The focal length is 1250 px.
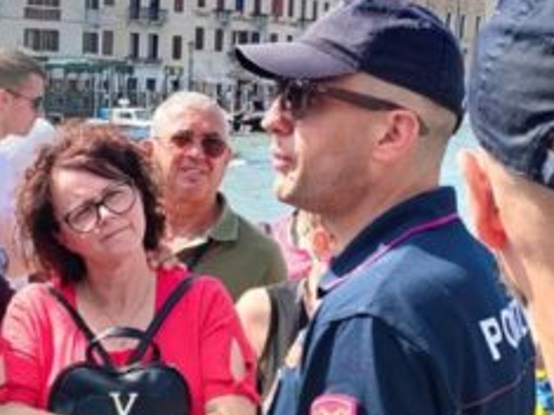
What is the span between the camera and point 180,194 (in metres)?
4.17

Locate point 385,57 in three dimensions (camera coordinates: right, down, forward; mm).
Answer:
(187, -262, 2224)

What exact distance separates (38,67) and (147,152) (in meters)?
3.45

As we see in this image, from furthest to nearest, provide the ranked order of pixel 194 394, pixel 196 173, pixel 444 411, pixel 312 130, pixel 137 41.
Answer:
pixel 137 41 > pixel 196 173 > pixel 194 394 > pixel 312 130 > pixel 444 411

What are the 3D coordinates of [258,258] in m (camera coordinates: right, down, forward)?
(-0.06, 0.17, 4.18)

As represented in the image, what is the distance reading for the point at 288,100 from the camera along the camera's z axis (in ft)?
7.56

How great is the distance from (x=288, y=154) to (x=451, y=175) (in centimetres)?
52

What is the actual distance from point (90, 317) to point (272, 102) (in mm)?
664

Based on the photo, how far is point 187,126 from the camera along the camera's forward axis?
427cm

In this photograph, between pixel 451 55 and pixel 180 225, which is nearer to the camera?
pixel 451 55

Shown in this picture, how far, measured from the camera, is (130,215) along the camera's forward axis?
279 cm

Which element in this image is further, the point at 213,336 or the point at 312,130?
the point at 213,336

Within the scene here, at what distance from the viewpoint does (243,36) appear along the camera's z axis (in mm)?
72703

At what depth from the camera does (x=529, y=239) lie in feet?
4.14

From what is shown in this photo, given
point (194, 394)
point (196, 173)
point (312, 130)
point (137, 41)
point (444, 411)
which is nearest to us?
point (444, 411)

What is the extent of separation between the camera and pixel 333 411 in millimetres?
1776

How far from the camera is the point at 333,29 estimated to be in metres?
2.27

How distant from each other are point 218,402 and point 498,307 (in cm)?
89

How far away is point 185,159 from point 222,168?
142mm

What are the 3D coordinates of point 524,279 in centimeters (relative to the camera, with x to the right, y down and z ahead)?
(25, 7, 130)

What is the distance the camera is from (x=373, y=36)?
2223 millimetres

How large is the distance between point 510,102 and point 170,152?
3.06m

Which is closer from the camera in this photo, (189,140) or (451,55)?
(451,55)
